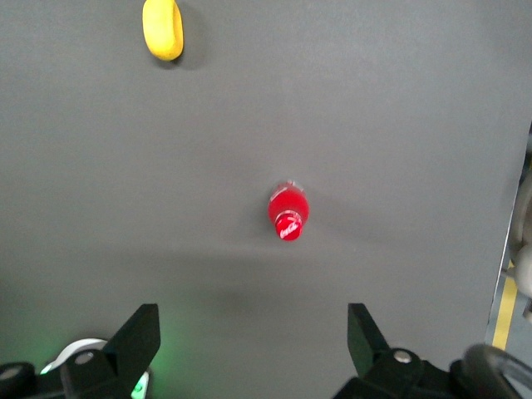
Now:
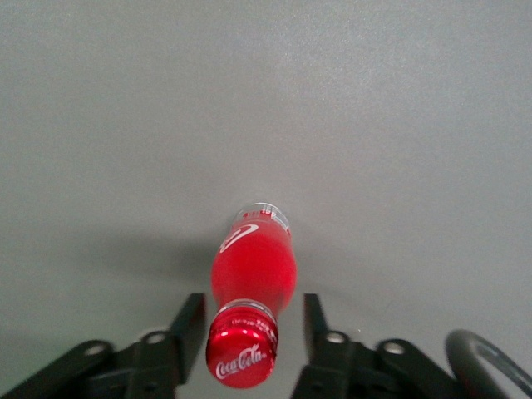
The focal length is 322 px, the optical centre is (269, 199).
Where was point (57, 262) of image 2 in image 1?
[172, 228]
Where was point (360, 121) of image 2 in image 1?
[338, 124]
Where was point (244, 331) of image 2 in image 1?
[288, 218]
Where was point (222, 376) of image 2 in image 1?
[282, 236]
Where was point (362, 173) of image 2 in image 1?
[343, 154]
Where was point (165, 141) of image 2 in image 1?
[226, 150]
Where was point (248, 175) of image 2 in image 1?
[276, 164]
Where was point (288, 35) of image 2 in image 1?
[290, 80]
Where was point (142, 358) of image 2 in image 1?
on the gripper
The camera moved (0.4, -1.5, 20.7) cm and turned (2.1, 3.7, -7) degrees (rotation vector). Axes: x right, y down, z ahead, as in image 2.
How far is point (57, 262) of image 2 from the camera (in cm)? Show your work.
Same point in image 1: (172, 228)
Lens distortion: small
With the camera's turn undone = (172, 228) rotated by (-2.1, -3.7, 7) degrees = (145, 227)
Parallax in x = 145 − 57 = 88 px
Pixels from centre = 145 − 269 = -124 px
Depth = (focal length × move right − pixels from centre × move ahead) / parallax = (322 × 0.4 − (-124) × 20.7) / 88 = (128.8 − (-2566.8)) / 88 = 2695.6 / 88 = 30.6 cm
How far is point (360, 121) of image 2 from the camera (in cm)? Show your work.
Same point in image 1: (338, 124)
Lens distortion: small
With the camera's turn undone = (338, 124) rotated by (-2.1, -3.7, 7) degrees = (324, 145)
Parallax in x = 324 − 360 = -36 px
Pixels from centre = 324 − 269 = 55 px
Depth = (focal length × move right − pixels from centre × move ahead) / parallax = (322 × 0.4 − 55 × 20.7) / (-36) = (128.8 − 1138.5) / (-36) = -1009.7 / (-36) = 28.0 cm
